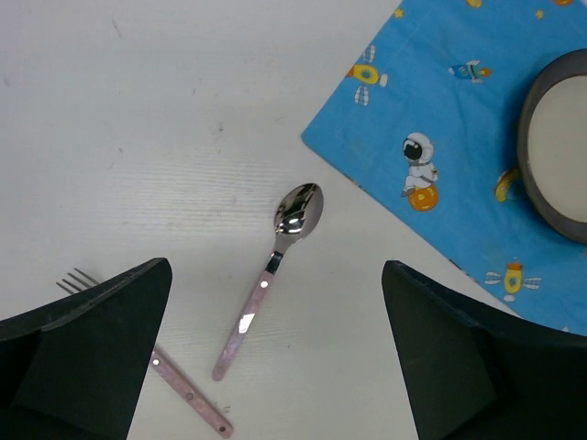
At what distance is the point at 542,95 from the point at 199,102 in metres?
0.372

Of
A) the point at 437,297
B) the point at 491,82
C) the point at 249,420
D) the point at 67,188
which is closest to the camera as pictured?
the point at 437,297

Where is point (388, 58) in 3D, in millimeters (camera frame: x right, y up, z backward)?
(106, 181, -383)

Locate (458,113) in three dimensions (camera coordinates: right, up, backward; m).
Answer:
(0.187, 0.126, -0.396)

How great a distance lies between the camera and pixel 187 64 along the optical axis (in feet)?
1.138

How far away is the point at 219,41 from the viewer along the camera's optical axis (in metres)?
0.353

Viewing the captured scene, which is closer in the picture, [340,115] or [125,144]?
[125,144]

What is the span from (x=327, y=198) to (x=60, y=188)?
0.253 metres

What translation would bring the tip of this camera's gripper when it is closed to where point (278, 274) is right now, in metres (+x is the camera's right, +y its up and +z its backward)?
(-0.006, -0.032, -0.210)

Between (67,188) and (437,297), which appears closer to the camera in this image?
(437,297)

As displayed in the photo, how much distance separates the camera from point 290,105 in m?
0.364

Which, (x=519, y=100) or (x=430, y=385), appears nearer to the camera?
(x=430, y=385)

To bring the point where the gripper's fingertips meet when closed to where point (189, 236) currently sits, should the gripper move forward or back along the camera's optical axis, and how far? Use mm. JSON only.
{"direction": "forward", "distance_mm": 195}

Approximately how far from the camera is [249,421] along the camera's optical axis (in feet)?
1.155

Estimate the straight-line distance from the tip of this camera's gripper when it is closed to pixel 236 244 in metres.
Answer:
0.208

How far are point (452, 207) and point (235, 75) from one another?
27.0cm

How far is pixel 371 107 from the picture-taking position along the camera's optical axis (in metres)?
0.379

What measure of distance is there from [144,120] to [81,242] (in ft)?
0.420

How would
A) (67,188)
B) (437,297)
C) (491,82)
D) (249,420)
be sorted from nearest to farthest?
(437,297)
(67,188)
(249,420)
(491,82)

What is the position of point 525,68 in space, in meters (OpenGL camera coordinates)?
(0.274, 0.184, -0.412)

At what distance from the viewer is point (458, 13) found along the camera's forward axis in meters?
0.398

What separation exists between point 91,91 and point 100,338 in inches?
12.33

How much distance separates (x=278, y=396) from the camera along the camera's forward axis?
35.8cm

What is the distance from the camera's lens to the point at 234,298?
35.1 cm

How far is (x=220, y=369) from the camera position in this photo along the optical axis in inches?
13.51

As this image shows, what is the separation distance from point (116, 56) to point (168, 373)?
0.303 metres

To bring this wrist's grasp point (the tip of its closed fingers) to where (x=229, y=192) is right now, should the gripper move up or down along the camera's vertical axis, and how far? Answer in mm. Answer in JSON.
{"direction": "up", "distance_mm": 50}
